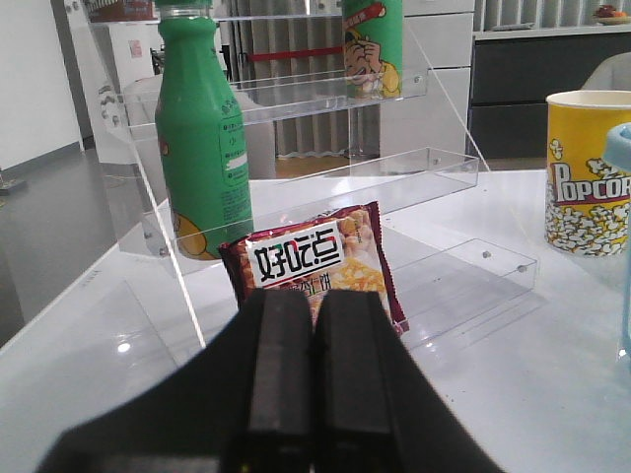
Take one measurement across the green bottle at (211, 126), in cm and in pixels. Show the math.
Real span ≈ 6.5 cm
Edges: (157, 132), (244, 124)
Apparent span = √((244 − 157)² + (132 − 124)²) = 87 px
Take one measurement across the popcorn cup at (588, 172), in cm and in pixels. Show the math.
Real span ≈ 19.7 cm
Edges: (588, 91), (588, 255)
Apparent span = 255 − 91 = 164 px
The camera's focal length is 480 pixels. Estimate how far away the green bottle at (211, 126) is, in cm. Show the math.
Distance from the camera = focal length × real span / apparent span = 480 × 6.5 / 87 = 35.9 cm
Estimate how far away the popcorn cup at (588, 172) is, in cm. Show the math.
Distance from the camera = focal length × real span / apparent span = 480 × 19.7 / 164 = 57.7 cm
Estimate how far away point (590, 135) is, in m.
0.52
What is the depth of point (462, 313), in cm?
47.5
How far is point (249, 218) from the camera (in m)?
0.40
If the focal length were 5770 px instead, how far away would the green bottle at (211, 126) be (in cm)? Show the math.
Distance from the camera = focal length × real span / apparent span = 5770 × 6.5 / 87 = 431.1 cm
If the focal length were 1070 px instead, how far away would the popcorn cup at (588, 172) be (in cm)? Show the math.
Distance from the camera = focal length × real span / apparent span = 1070 × 19.7 / 164 = 128.5 cm
